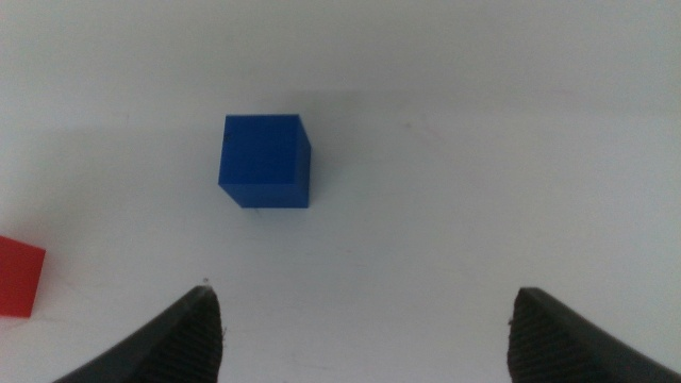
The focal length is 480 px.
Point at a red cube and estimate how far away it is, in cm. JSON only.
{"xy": [19, 277], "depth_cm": 32.8}
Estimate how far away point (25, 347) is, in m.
0.330
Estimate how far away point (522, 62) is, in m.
0.365
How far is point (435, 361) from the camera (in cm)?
30.0
